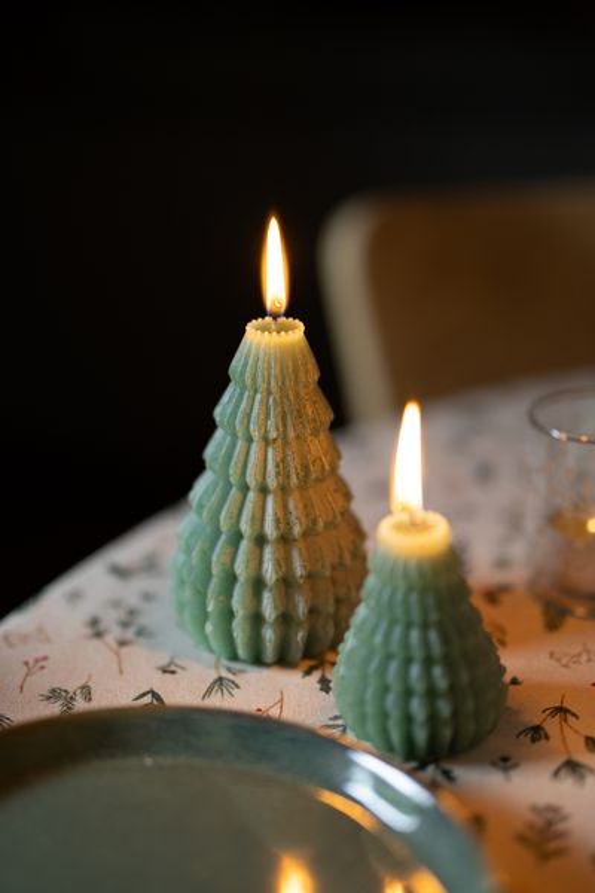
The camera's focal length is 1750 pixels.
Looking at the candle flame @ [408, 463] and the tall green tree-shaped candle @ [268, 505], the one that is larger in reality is the tall green tree-shaped candle.
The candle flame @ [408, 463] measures 0.3 in across.
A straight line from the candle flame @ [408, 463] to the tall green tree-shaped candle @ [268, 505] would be 2.3 in long.
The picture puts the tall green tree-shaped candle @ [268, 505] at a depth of 21.4 in.
